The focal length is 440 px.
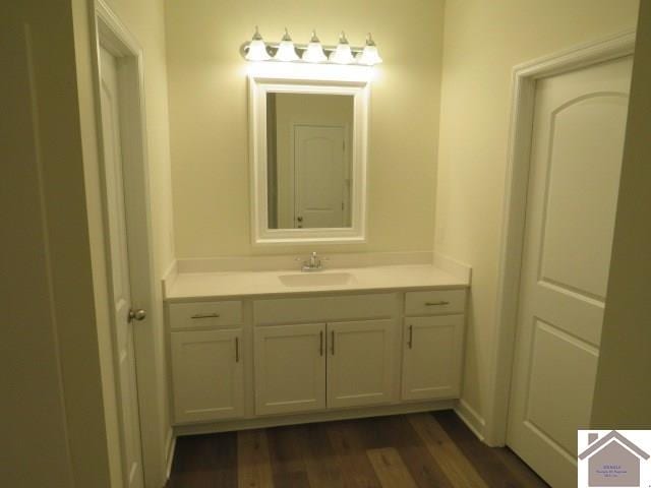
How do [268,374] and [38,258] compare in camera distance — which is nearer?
[38,258]

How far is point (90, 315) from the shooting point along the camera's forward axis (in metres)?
1.12

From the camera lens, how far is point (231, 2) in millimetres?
2518

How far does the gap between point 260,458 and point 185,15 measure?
2.44 meters

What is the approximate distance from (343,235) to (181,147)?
44.5 inches

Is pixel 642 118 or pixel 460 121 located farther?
pixel 460 121

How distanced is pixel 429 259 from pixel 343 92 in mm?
1239

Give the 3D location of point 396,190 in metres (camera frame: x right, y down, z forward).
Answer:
(0.46, -0.35, 2.90)

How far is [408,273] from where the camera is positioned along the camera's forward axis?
275cm

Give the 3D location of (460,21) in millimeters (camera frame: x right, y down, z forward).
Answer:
(783, -1291, 2562)

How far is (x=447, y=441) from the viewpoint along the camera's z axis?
242cm

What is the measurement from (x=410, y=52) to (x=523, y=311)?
1.69 meters

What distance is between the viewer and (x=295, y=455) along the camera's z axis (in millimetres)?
2297

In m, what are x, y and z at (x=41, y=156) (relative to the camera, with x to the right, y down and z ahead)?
(-0.67, -0.21, 1.04)

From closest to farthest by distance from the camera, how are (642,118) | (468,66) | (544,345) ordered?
(642,118)
(544,345)
(468,66)

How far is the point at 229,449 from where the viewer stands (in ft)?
7.70

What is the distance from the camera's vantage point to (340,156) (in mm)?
2818

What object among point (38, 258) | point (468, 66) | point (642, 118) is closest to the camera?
point (642, 118)

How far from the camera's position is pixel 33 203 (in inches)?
41.2

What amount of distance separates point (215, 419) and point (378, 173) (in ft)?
5.78

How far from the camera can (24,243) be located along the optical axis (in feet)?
3.46

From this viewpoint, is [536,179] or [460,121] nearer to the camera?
[536,179]

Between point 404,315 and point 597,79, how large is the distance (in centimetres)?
146
